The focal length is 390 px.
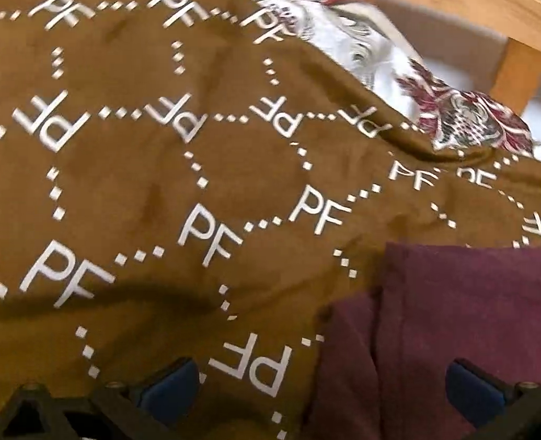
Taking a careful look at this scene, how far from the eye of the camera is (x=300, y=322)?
19.0cm

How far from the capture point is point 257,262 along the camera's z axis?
0.207m

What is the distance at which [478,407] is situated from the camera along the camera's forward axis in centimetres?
9.7

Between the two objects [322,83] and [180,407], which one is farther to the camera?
[322,83]

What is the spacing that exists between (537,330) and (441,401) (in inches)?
3.03

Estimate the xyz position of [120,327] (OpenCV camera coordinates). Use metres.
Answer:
(-0.067, 0.045, 0.156)

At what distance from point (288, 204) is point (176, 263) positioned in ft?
0.260

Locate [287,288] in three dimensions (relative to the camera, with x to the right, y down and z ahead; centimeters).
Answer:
(0.9, 3.6, 20.3)

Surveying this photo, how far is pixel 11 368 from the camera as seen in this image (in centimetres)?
12.2

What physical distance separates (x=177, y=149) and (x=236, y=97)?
6.3cm

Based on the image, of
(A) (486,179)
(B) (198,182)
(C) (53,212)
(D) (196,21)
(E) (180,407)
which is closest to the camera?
(E) (180,407)

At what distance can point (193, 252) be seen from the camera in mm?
185

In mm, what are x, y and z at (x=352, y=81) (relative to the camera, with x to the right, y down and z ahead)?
(57, -103, 269)

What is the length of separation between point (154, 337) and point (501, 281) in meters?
0.184

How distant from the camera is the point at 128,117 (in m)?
0.186

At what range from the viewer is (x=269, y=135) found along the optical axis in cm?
24.3

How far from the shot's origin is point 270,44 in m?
0.261

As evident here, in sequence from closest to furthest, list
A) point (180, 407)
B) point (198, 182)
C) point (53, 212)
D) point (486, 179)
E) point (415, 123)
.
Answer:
point (180, 407) < point (53, 212) < point (198, 182) < point (486, 179) < point (415, 123)

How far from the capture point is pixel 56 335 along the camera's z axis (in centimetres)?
13.9

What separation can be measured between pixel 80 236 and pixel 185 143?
3.05 inches

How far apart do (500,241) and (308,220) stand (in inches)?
4.83

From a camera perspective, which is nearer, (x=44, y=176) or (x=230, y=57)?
(x=44, y=176)

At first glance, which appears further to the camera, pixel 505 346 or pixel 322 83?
pixel 322 83
